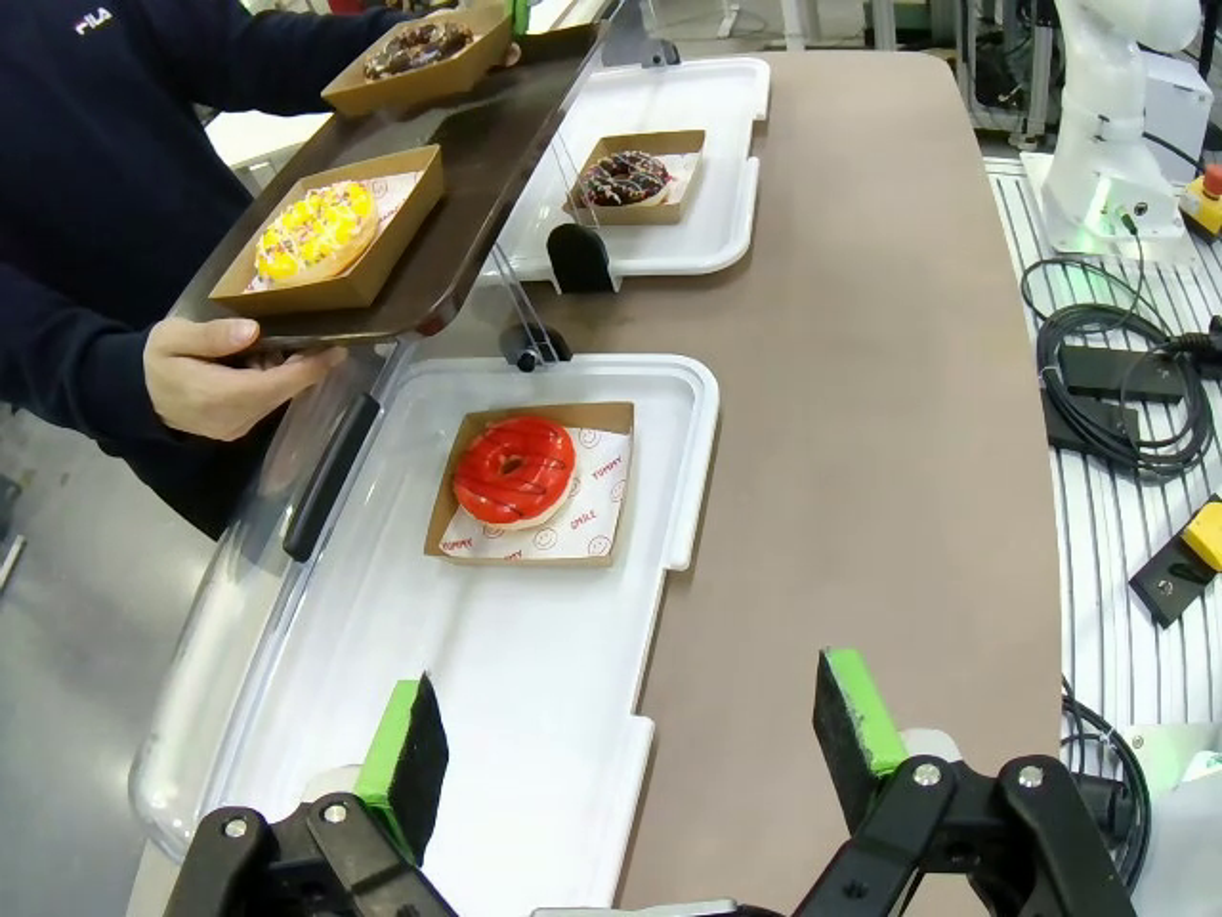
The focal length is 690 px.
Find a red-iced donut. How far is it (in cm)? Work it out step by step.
Pixel: (516, 472)
Opposite edges: (463, 455), (568, 487)
Apparent span = √((568 − 463)² + (487 − 455)²) = 110 px
Real span ≈ 8.4 cm
Depth = focal length × real span / apparent span = 690 × 8.4 / 110 = 52.7 cm
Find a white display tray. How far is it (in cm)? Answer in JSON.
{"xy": [531, 650], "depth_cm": 45.0}
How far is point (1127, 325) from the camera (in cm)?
63.2
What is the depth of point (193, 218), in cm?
58.2
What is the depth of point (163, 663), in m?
1.673
